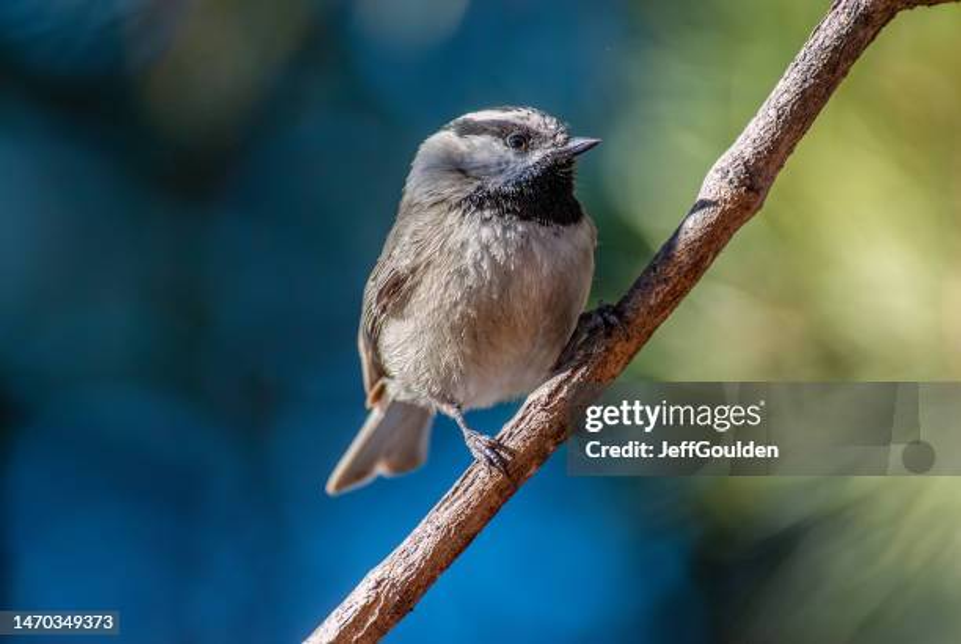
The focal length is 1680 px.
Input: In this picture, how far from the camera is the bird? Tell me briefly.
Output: It's about 34.8 cm away.
